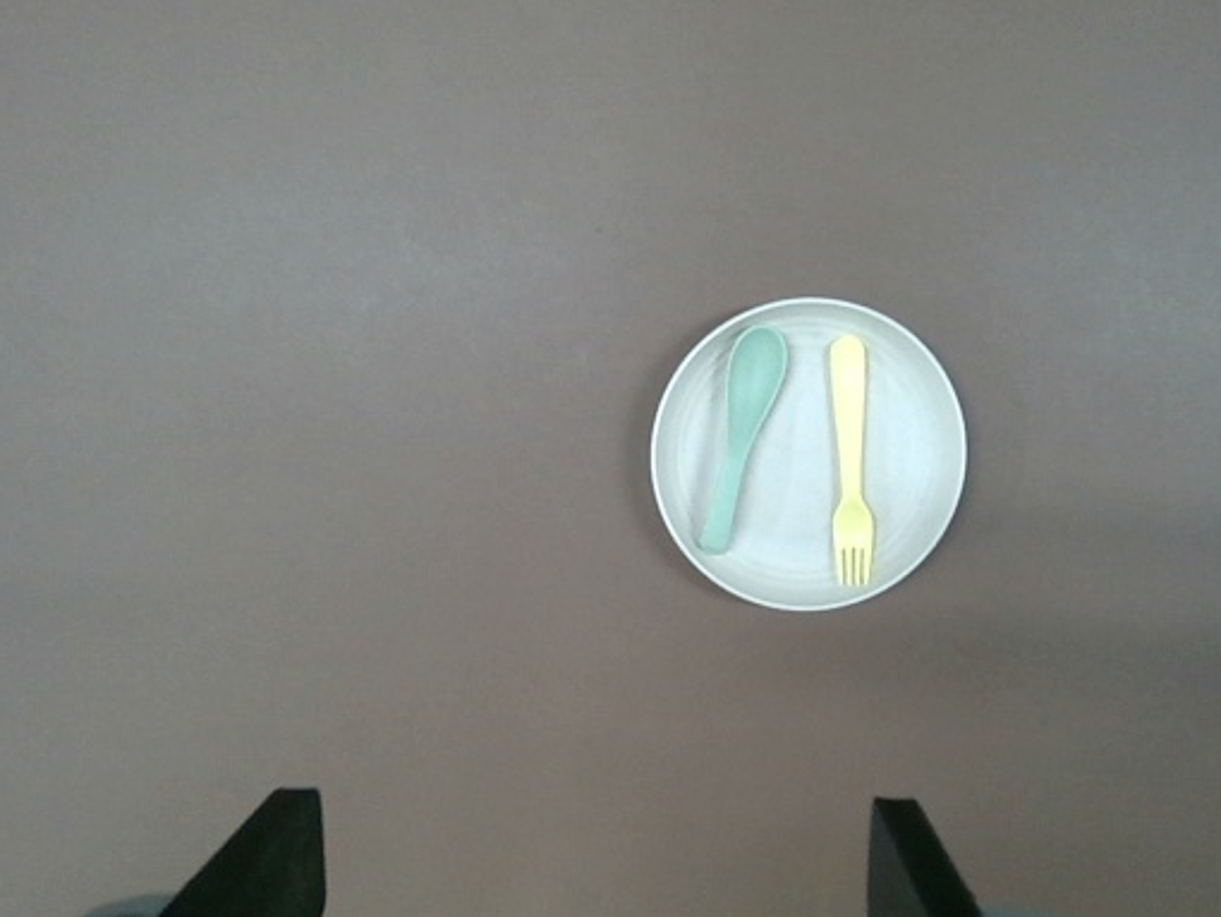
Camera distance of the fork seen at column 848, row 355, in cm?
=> 59.6
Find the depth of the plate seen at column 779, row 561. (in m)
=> 0.619
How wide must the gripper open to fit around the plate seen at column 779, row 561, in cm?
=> 20.2
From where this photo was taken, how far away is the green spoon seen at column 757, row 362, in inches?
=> 23.4
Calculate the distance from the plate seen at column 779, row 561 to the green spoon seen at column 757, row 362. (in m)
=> 0.132
